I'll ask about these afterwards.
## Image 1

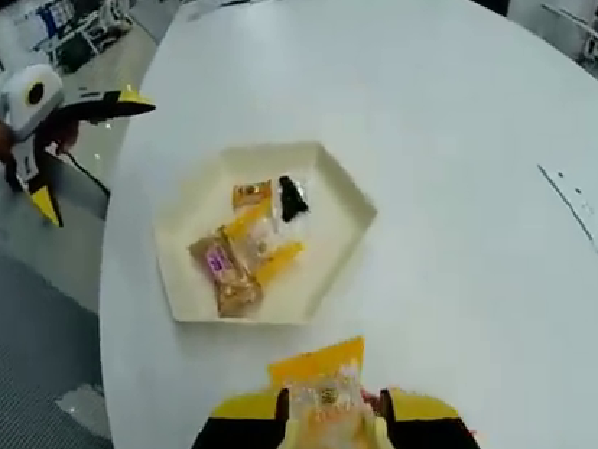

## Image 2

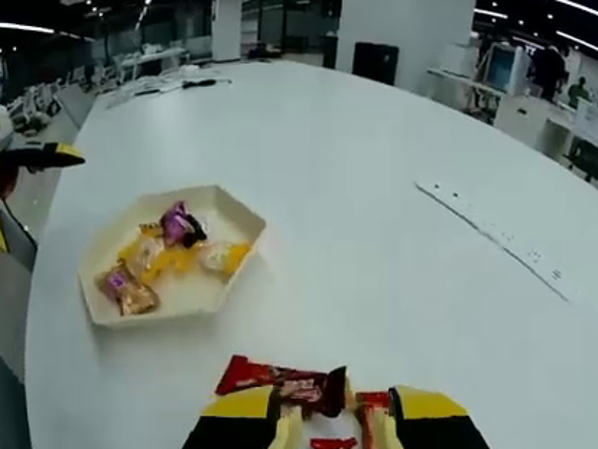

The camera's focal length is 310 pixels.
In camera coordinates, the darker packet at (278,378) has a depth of 195 millimeters.
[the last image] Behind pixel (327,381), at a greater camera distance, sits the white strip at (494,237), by 169 millimeters.
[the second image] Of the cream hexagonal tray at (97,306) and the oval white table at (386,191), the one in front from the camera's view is the cream hexagonal tray.
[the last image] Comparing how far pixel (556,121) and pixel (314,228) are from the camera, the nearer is pixel (314,228).
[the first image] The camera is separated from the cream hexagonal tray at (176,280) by 267 millimeters.
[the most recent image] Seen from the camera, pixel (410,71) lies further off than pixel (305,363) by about 2218 millimeters.
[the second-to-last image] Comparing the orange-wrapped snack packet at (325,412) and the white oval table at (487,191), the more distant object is the white oval table.
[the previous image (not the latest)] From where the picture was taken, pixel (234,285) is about 250 millimeters away.
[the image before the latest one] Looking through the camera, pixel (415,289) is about 247 millimeters away.
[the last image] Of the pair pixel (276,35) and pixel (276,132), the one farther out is pixel (276,35).
